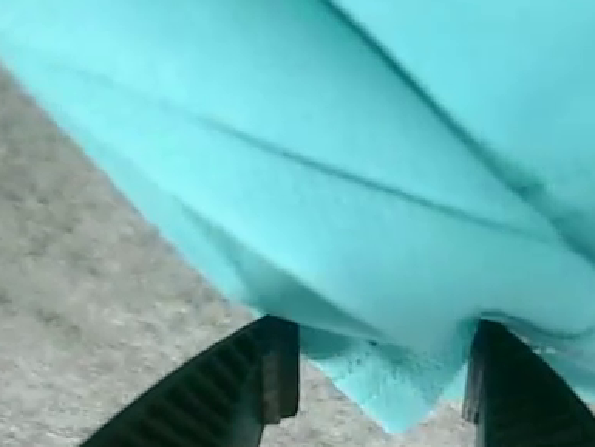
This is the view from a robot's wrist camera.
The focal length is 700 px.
**The surface at x=65, y=308 and the surface at x=560, y=423: which of them is farther from the lens?
[A] the surface at x=65, y=308
[B] the surface at x=560, y=423**
[A] the surface at x=65, y=308

**How far are the surface at x=560, y=423 and the surface at x=61, y=401 from each other?
[A] 58mm
[B] 122mm**
[B] 122mm

**From where the camera stands, is the surface at x=61, y=401 or the surface at x=99, y=293 closer?
[A] the surface at x=61, y=401
[B] the surface at x=99, y=293**
[B] the surface at x=99, y=293

**Quick one: the surface at x=503, y=412 nearer the lens than the surface at x=36, y=418?
[A] Yes
[B] No**
[A] Yes

